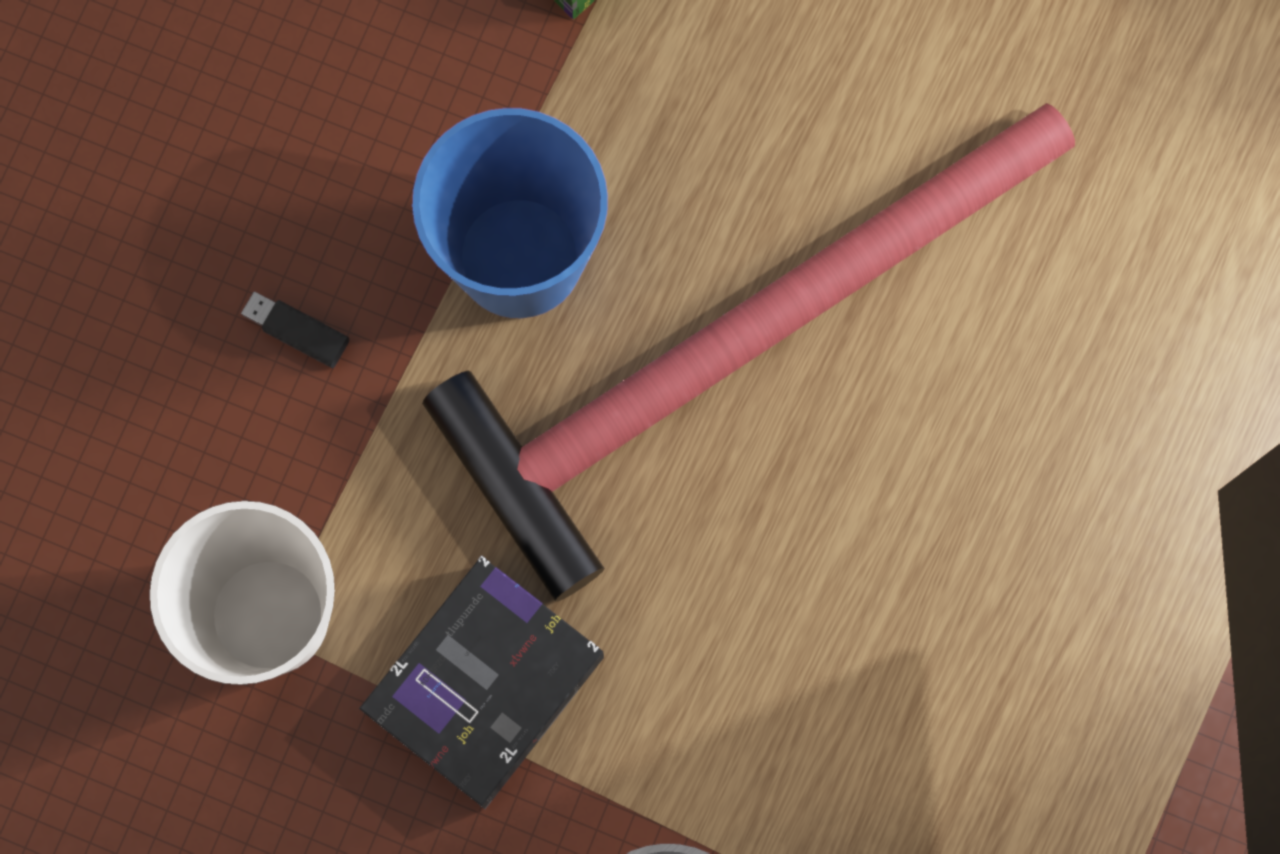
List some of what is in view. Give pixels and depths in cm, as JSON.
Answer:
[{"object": "plug", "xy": [297, 329], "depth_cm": 113.3}, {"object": "cup", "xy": [242, 593], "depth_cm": 111.3}]

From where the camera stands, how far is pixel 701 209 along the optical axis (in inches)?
45.47

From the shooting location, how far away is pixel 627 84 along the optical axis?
1168mm

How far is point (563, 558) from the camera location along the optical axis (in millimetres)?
1094

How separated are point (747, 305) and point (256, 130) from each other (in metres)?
0.250

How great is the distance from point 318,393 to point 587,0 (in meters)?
0.227

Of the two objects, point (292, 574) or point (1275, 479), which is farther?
point (292, 574)

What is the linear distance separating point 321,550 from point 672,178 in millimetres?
255

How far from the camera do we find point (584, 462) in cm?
111.0

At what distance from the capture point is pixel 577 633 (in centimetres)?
108.6

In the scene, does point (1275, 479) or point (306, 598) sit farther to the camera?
point (306, 598)

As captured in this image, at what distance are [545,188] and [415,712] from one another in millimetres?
248

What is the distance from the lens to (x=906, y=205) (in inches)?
44.53

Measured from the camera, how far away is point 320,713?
1106mm

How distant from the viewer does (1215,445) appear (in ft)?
3.716

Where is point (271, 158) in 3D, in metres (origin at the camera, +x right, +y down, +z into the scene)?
(-0.174, -0.127, 1.160)

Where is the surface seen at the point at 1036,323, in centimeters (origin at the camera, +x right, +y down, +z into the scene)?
(18.5, -4.8, 114.4)
